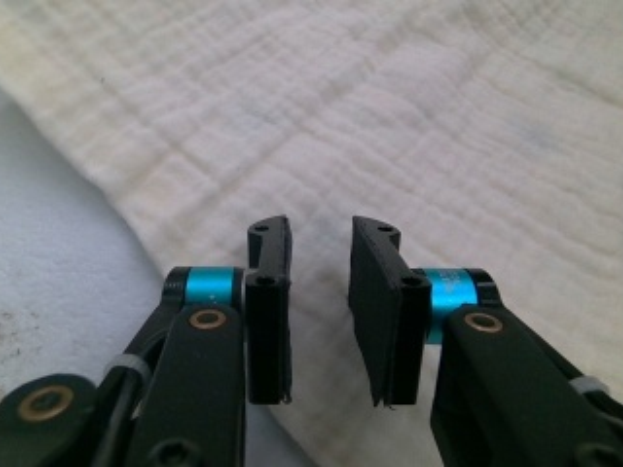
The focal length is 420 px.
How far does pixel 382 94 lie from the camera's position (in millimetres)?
153

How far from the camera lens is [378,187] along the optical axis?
131 mm

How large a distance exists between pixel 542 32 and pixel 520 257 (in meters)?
0.119

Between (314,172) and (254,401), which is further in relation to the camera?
(314,172)

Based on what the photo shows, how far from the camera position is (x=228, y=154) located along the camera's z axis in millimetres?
130

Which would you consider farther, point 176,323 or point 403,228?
point 403,228

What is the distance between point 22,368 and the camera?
0.089 meters

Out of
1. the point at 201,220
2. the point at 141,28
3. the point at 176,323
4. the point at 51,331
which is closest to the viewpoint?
the point at 176,323

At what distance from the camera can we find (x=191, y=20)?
0.155 m

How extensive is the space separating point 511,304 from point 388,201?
0.043m

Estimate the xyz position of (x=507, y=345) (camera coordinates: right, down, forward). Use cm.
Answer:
(2.9, 1.7, 6.5)

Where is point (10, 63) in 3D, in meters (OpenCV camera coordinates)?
(-0.085, -0.048, 0.111)

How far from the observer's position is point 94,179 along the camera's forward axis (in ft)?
0.382

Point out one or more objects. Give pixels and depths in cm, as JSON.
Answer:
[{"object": "cloth", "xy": [452, 127], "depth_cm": 15.0}]

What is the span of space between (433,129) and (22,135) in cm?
13.3

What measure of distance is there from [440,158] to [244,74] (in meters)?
0.074

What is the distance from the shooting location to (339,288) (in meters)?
0.108

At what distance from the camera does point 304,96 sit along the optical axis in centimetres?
14.8
